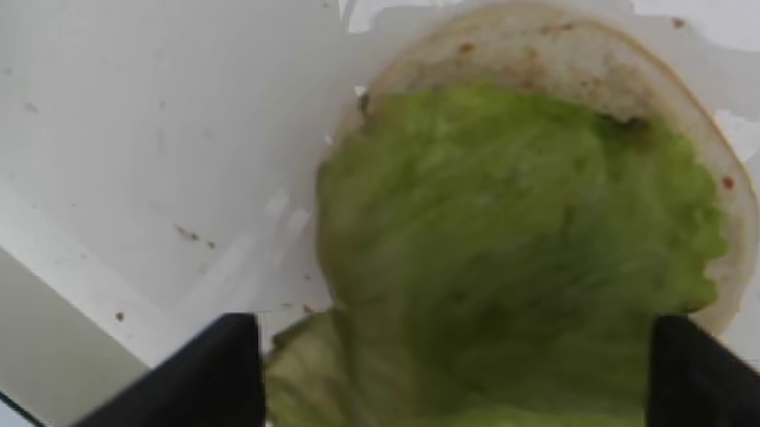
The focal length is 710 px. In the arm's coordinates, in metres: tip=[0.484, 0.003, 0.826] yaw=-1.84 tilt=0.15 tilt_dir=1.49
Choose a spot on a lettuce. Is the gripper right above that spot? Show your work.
Lettuce: at (499, 313)
Spot straight below the gripper: (461, 347)
Gap right in the picture ≈ 0.006 m
Gap up in the picture ≈ 0.006 m
Picture right, in the arm's axes = (cos(yaw), sin(yaw)) = (cos(-1.84), sin(-1.84)) = (-0.266, -0.964)
Picture up, in the arm's axes = (-sin(yaw), cos(yaw)) = (0.964, -0.266)
Move = gap right × picture right + gap up × picture up = 0.006 × (-0.266, -0.964) + 0.006 × (0.964, -0.266) = (0.004, -0.007) m
Goal = tip + move = (0.484, 0.003) + (0.004, -0.007) = (0.488, -0.004) m
Length of the move = √(0.004² + (-0.007)²) = 0.008 m
Lined up (within 0.02 m)? 0.008 < 0.02, so yes
